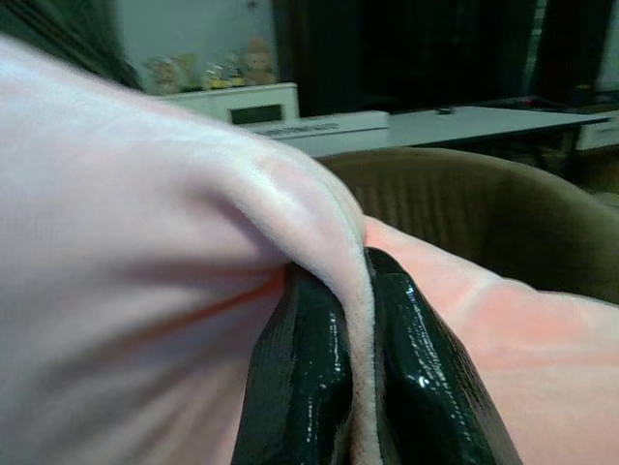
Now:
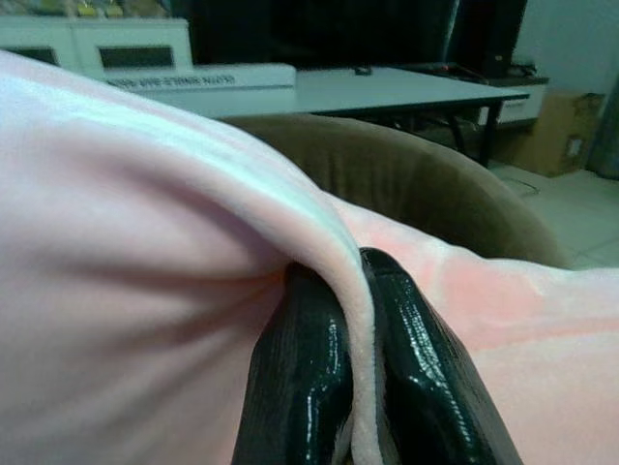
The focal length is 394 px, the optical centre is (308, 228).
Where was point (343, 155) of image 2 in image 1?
[434, 176]
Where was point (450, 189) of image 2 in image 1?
[527, 196]
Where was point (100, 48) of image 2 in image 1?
[228, 110]
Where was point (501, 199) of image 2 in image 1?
[573, 201]
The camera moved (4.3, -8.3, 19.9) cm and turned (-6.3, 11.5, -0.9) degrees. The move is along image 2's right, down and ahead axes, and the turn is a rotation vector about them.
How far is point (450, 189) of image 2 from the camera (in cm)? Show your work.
In image 1: (527, 196)
Lens distortion: small
Without the rotation = (527, 196) rotated by (6.3, -11.5, 0.9) degrees = (436, 159)
Shift in y = 159 - 189 = -30 px
Pixels from centre = 159 - 228 = -69 px
Depth = (focal length * move down - pixels from centre * move ahead) / shift = (394 * (-8.3) - (-69) * 19.9) / (-30) = (-3270.2 - (-1373.1)) / (-30) = -1897.1 / (-30) = 63.2 cm
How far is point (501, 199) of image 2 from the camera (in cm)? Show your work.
In image 1: (573, 201)
Lens distortion: small
Without the rotation = (573, 201) rotated by (6.3, -11.5, 0.9) degrees = (474, 165)
Shift in y = 165 - 199 = -34 px
Pixels from centre = 165 - 228 = -63 px
Depth = (focal length * move down - pixels from centre * move ahead) / shift = (394 * (-8.3) - (-63) * 19.9) / (-34) = (-3270.2 - (-1253.7)) / (-34) = -2016.5 / (-34) = 59.3 cm
